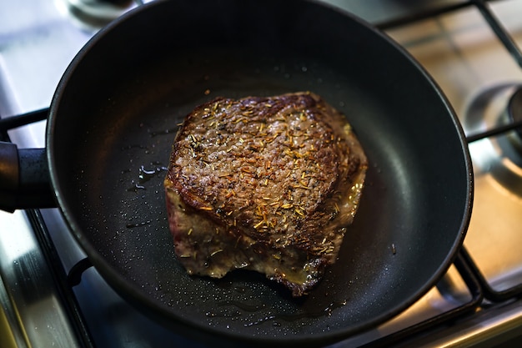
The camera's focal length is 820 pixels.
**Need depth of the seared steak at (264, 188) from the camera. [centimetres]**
Approx. 47.2 centimetres

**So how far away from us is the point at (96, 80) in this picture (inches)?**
Approx. 19.6 inches

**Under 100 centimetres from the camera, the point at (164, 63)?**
Yes

